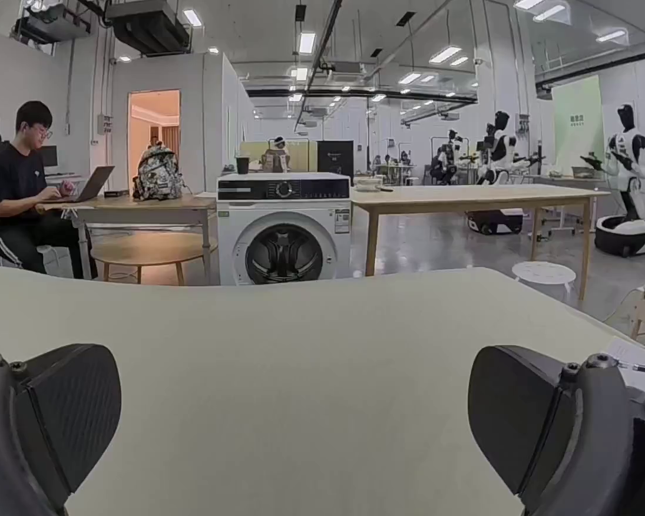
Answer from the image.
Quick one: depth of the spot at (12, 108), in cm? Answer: 335.0cm
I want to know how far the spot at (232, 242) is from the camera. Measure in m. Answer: 1.439m
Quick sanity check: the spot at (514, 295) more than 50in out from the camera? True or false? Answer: false
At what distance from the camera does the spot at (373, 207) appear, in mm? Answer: 1482mm
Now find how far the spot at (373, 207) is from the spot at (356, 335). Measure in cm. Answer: 89.3cm
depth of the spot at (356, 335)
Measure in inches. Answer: 27.3in
